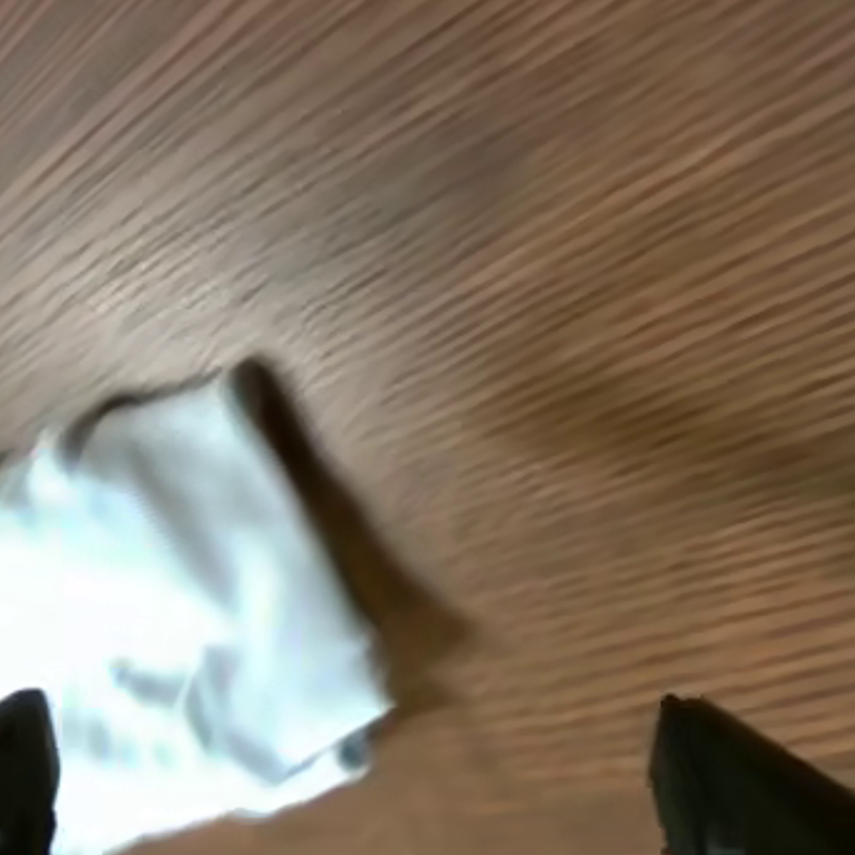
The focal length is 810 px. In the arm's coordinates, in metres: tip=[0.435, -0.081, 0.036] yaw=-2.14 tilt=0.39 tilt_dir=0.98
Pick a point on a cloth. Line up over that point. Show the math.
Cloth: pixel (108, 577)
Where the gripper would land: (480, 541)
Error right in the image ≈ -0.078 m
Error up in the image ≈ -0.025 m
Image right, in the arm's axes = (cos(yaw), sin(yaw)) = (cos(-2.14), sin(-2.14)) = (-0.539, -0.842)
Image up, in the arm's axes = (-sin(yaw), cos(yaw)) = (0.842, -0.539)
Move = error right × image right + error up × image up = -0.078 × (-0.539, -0.842) + (-0.025) × (0.842, -0.539) = (0.021, 0.079) m
Goal = tip + move = (0.435, -0.081) + (0.021, 0.079) = (0.456, -0.002) m
Length of the move = √(0.021² + 0.079²) = 0.082 m
Already lined up (within 0.02 m)? 0.082 ≥ 0.02, so no
